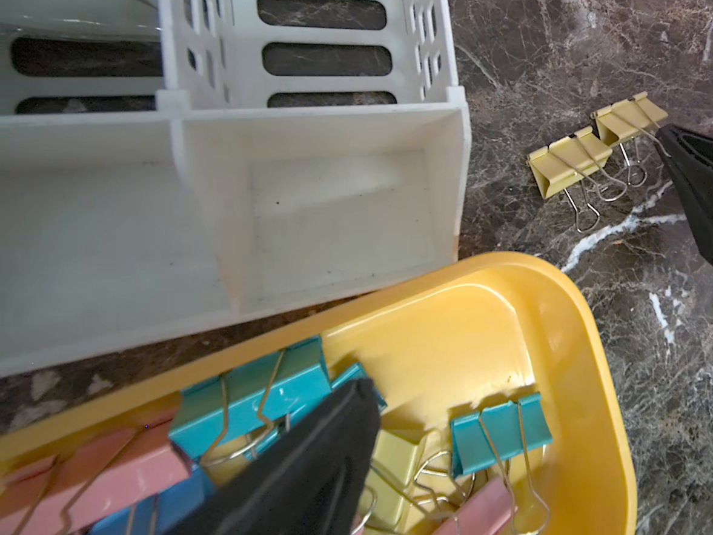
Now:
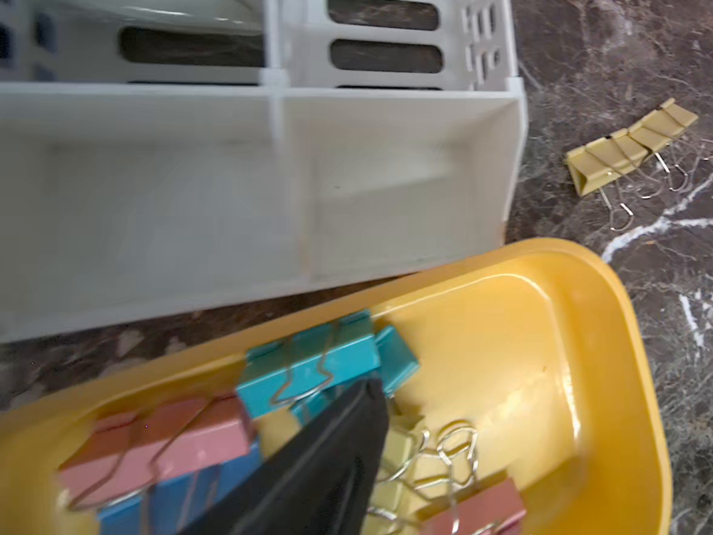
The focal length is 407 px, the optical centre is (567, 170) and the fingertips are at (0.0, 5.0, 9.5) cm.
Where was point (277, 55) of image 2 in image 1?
[176, 74]
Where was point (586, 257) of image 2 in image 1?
[544, 270]
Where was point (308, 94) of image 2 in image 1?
[213, 117]
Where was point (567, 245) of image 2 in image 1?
[524, 258]
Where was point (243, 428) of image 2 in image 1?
[182, 463]
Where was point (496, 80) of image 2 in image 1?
[440, 87]
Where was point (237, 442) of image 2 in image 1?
[176, 474]
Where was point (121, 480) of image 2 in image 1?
[32, 532]
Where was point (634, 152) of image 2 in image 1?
[598, 152]
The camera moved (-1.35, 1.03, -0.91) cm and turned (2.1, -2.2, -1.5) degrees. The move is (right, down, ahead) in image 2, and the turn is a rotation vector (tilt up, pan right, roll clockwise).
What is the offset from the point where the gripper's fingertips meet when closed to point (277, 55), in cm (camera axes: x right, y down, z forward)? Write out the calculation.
Match in image 1: (176, 74)
Lens distortion: small
Without the rotation = (176, 74) rotated by (-2.1, 2.2, 1.5) degrees = (210, 83)
Parallax in x = 210 - 277 = -67 px
Pixels from centre = 210 - 567 = -357 px
Depth = (focal length * move right - pixels from centre * move ahead) / parallax = (407 * (-1.35) - (-357) * (-0.91)) / (-67) = (-549.45 - 324.87) / (-67) = -874.32 / (-67) = 13.0 cm
Right of the camera: about -9.3 cm
Down from the camera: about -3.5 cm
From the fingertips = (right, down, depth) - fingertips = (-9.3, -3.5, 13.0) - (0.0, 5.0, 9.5) = (-9.3, -8.5, 3.5) cm
Would the fingertips close on that exact spot? no
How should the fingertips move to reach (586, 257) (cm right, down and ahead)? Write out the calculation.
Match in image 1: (544, 270)
Lens distortion: small
Without the rotation = (544, 270) rotated by (-2.1, 2.2, 1.5) degrees = (557, 285)
Parallax in x = 557 - 586 = -29 px
Pixels from centre = 557 - 567 = -10 px
Depth = (focal length * move right - pixels from centre * move ahead) / parallax = (407 * (-1.35) - (-10) * (-0.91)) / (-29) = (-549.45 - 9.1) / (-29) = -558.55 / (-29) = 19.3 cm
Right of the camera: about 0.9 cm
Down from the camera: about 3.8 cm
From the fingertips = (right, down, depth) - fingertips = (0.9, 3.8, 19.3) - (0.0, 5.0, 9.5) = (0.9, -1.2, 9.8) cm
Would the fingertips close on that exact spot? no
